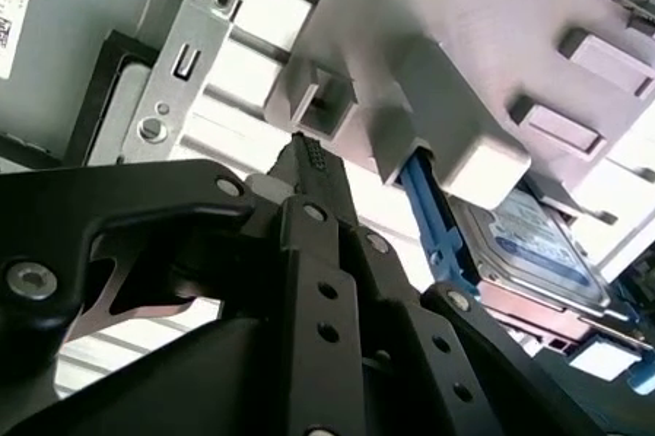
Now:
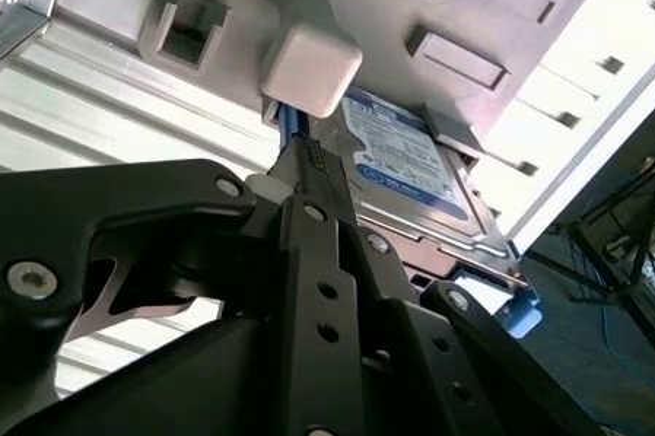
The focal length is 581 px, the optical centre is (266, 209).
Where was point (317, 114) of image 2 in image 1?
[485, 206]
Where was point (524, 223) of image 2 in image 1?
[603, 266]
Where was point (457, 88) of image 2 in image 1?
[550, 149]
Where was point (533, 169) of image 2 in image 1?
[613, 219]
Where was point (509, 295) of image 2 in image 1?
[637, 357]
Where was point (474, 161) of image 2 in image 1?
[573, 219]
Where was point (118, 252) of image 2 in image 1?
on the gripper
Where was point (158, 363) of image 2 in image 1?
on the gripper
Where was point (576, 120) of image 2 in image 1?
out of view
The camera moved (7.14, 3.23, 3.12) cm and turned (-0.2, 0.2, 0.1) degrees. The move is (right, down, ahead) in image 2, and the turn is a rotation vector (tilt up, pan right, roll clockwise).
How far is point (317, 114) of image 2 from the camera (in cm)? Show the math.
In image 1: (485, 206)
Lens distortion: small
With the camera's turn undone = (485, 206) rotated by (0.2, -0.2, -0.1) degrees = (483, 204)
Disparity in x = 483 - 317 = 166 px
Pixels from centre = 483 - 266 = 217 px
Depth = (focal length × move right - pixels from centre × move ahead) / disparity = (581 × 7.14 - 217 × 3.12) / 166 = (4148.34 - 677.04) / 166 = 3471.3 / 166 = 20.9 cm
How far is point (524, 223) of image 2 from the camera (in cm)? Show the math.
In image 1: (603, 266)
Lens distortion: small
With the camera's turn undone = (603, 266) rotated by (0.2, -0.2, -0.1) degrees = (600, 263)
Disparity in x = 600 - 524 = 76 px
Pixels from centre = 600 - 266 = 334 px
Depth = (focal length × move right - pixels from centre × move ahead) / disparity = (581 × 7.14 - 334 × 3.12) / 76 = (4148.34 - 1042.08) / 76 = 3106.26 / 76 = 40.9 cm
